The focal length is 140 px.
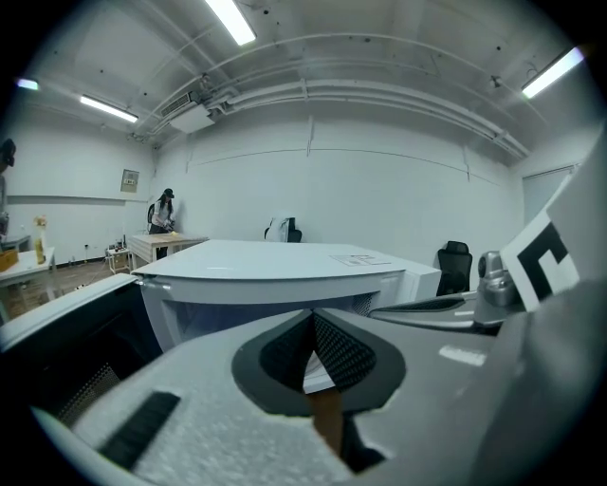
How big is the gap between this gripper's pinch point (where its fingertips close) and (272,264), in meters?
0.095

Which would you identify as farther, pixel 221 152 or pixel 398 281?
pixel 221 152

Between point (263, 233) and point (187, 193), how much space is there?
2.016 meters

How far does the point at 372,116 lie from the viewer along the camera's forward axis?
5.294ft

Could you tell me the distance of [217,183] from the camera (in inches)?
84.96

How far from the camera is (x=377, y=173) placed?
5.498 feet

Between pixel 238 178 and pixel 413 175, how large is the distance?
2.584 meters

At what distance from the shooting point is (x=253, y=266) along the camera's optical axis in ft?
0.558

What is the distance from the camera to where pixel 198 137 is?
7.263 ft

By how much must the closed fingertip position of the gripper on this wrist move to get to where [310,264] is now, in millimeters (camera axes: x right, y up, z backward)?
(-3, 20, -90)

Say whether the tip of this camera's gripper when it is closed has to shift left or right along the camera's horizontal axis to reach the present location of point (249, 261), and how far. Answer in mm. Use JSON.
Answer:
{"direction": "left", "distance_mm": 87}

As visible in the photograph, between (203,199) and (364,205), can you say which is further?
(203,199)

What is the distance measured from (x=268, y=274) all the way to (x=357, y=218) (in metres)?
1.790

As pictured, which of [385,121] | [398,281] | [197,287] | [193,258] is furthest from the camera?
[385,121]

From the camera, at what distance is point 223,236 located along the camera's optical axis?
7.208 ft

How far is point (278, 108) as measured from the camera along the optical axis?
186.6cm

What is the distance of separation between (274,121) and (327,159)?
116.4cm

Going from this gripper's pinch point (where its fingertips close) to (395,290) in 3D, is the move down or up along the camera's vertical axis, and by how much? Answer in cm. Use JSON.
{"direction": "down", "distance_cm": 2.7}

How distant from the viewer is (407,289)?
0.622 ft

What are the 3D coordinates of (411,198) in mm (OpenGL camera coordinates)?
(1370, 552, -1608)

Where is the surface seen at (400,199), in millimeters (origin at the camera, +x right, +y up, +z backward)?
(1220, 533, -1639)

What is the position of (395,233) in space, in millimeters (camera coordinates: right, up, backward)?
(1139, 100, -1688)

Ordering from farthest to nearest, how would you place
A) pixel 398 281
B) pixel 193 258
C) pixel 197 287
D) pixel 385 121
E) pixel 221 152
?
pixel 221 152 → pixel 385 121 → pixel 398 281 → pixel 193 258 → pixel 197 287

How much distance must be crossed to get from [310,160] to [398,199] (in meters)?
1.291

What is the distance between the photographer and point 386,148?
5.314 feet

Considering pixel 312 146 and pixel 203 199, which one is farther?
pixel 203 199

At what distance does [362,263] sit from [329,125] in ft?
7.549
